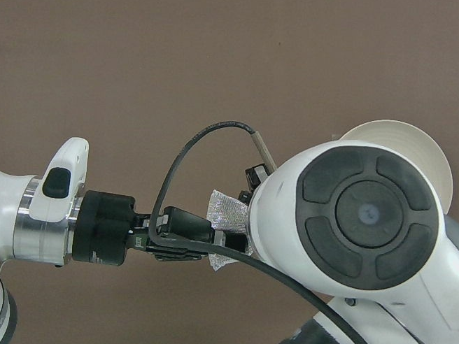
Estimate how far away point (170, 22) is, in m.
0.883
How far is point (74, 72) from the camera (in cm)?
87.3
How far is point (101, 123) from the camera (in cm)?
86.6
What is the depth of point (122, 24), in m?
0.885
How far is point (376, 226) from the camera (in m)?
0.223
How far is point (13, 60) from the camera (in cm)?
87.7
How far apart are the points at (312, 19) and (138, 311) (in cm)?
60.6
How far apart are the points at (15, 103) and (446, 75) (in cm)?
78.6
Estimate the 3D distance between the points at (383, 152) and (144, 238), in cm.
33.1
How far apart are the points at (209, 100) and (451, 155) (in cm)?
44.4
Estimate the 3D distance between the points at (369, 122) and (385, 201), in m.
0.631
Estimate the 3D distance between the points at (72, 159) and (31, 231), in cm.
8.1
